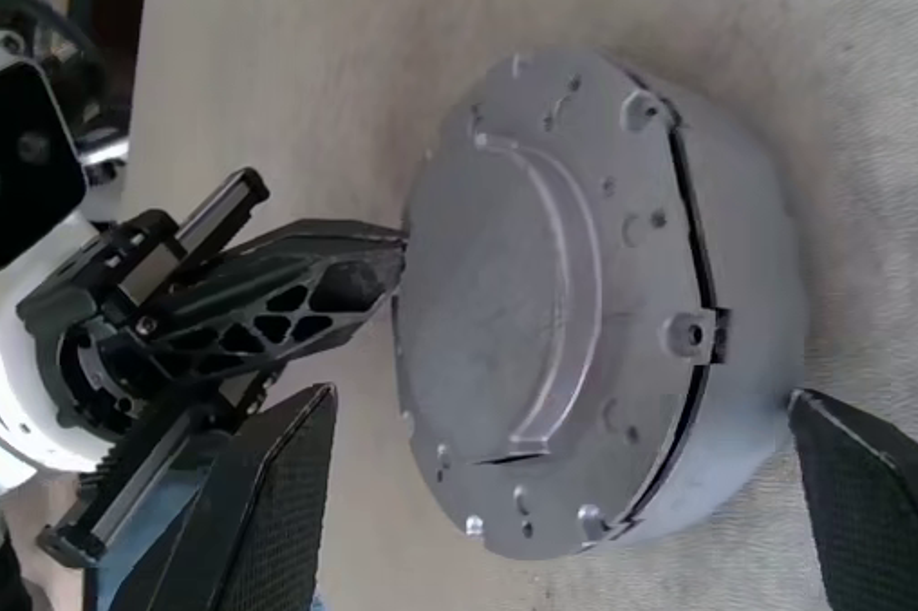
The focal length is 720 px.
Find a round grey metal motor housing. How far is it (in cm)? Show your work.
Position in the image: (600, 308)
Opposite edges: (552, 49), (634, 541)
Span in pixels = sqrt((634 - 552)^2 + (541 - 49)^2) = 499 px
Actual span ≈ 8.3 cm
Distance from the camera = focal length * actual span / span in pixels = 720 * 8.3 / 499 = 12.0 cm
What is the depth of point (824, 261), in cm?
12.2
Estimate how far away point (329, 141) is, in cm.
28.4
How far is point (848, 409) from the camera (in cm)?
9.1
